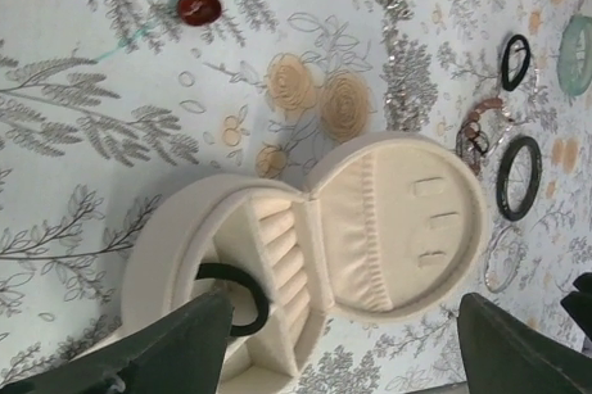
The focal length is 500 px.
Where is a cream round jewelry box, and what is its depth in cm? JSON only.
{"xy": [387, 229], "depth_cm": 25.6}
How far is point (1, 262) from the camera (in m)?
0.171
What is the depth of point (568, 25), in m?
0.467
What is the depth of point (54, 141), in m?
0.175
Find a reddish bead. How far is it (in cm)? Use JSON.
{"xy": [198, 9], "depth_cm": 19.6}
